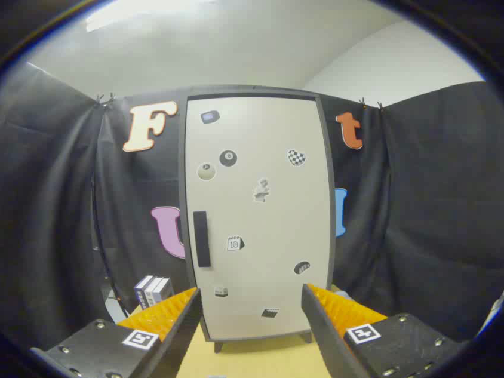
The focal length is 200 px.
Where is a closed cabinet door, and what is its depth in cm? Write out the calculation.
Pixel: (258, 217)
Edge pixels: (187, 218), (333, 213)
Apparent span = √((333 - 187)² + (218 - 213)²) = 146 px
Physical span ≈ 34.3 cm
Distance = focal length × physical span / apparent span = 200 × 34.3 / 146 = 47.0 cm
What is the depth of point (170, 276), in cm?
87.1
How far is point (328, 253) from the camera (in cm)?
45.7
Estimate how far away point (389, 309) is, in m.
0.986
